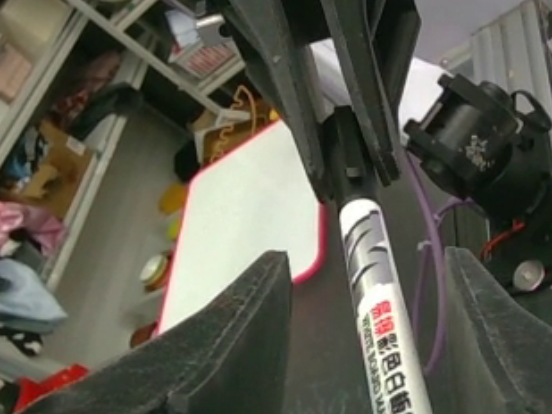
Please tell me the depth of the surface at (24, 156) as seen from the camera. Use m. 2.41
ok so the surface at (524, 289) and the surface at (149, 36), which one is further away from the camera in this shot surface at (149, 36)
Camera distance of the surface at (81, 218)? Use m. 2.37
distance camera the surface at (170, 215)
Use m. 2.81
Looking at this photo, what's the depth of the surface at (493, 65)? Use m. 0.77
